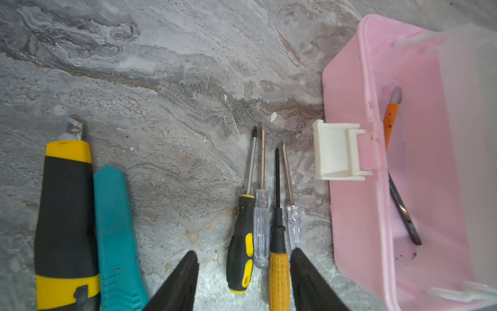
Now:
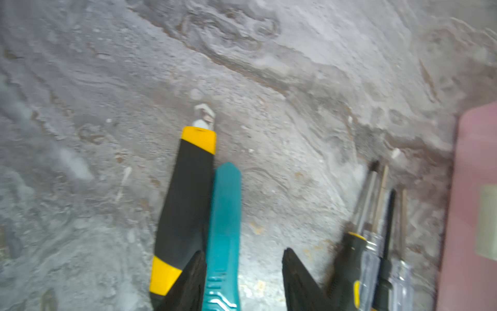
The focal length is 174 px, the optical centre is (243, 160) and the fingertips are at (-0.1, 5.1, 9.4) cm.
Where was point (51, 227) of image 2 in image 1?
out of view
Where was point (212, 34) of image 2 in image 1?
[65, 48]
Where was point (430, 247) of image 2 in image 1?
[320, 187]
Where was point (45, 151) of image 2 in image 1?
out of view
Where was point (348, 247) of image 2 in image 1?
[239, 208]
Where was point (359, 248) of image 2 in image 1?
[247, 206]
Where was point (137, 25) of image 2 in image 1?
out of view
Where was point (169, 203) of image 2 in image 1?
[43, 220]
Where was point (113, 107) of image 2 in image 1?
out of view
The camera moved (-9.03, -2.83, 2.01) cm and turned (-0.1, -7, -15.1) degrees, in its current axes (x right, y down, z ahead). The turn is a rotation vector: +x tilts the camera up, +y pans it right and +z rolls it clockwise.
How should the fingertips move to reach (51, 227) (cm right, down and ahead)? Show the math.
Same point in image 1: out of view, so can't triangulate
Estimated depth ≈ 13.7 cm
Right of the camera ≈ -15.2 cm
Down from the camera ≈ 4.9 cm
Offset = (right, down, depth) - fingertips = (-15.2, 4.9, 13.7) - (-0.1, 5.1, 9.4) = (-15.1, -0.2, 4.3) cm
Between the fingers? no
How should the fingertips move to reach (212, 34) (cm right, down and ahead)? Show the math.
Same point in image 1: (65, 48)
Lens distortion: small
Corrected for the turn = (65, 48) rotated by (0.1, 7, 15.1) degrees = (134, 22)
Shift in x = 134 - 212 = -78 px
Pixels from centre = 134 - 243 = -109 px
Depth = (focal length · move right - pixels from centre · move ahead) / shift = (174 · (-9.03) - (-109) · 2.01) / (-78) = (-1571.22 - (-219.09)) / (-78) = -1352.13 / (-78) = 17.3 cm
Right of the camera ≈ -3.1 cm
Down from the camera ≈ -11.7 cm
Offset = (right, down, depth) - fingertips = (-3.1, -11.7, 17.3) - (-0.1, 5.1, 9.4) = (-3.0, -16.8, 7.9) cm
Between the fingers? no
